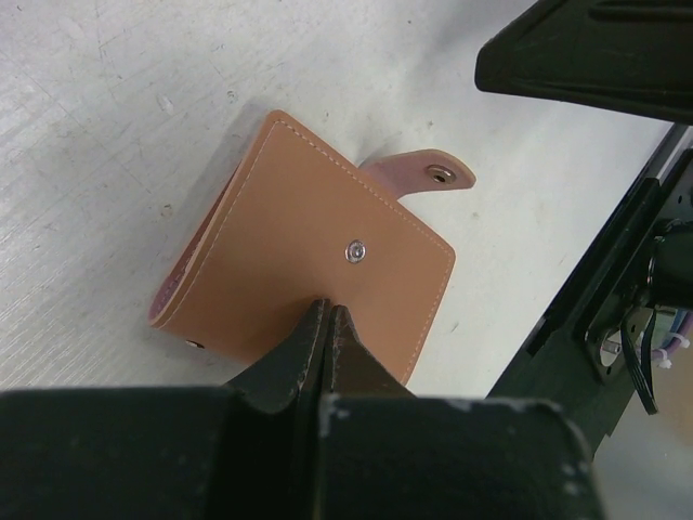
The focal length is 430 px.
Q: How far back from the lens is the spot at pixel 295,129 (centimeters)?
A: 13.4 centimeters
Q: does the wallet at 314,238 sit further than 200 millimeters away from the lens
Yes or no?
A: no
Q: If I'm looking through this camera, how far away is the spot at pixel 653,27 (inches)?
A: 4.2 inches
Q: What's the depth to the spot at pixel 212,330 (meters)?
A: 0.130 meters
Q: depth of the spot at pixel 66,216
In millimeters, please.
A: 120 millimeters
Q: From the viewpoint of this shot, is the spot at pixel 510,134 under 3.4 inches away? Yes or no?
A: no
